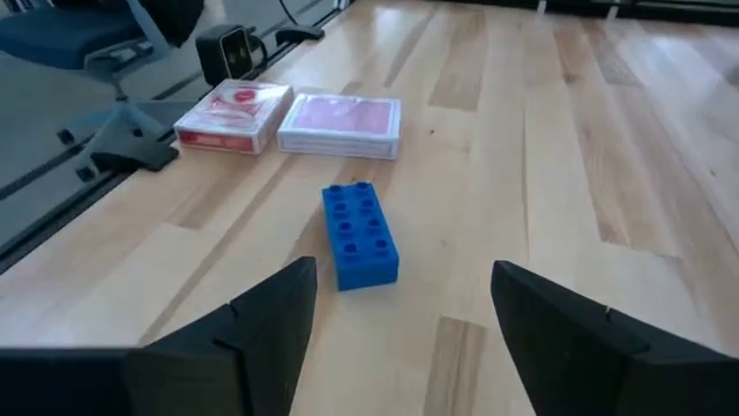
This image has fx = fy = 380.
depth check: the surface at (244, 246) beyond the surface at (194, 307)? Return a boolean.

True

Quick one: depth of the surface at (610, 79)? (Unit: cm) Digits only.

41.5

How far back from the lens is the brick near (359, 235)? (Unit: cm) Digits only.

20.1

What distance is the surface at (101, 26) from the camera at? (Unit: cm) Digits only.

124.5

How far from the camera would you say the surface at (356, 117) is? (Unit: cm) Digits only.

29.9

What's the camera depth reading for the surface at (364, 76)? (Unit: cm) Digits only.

40.7

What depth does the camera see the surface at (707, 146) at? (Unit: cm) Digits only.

31.3

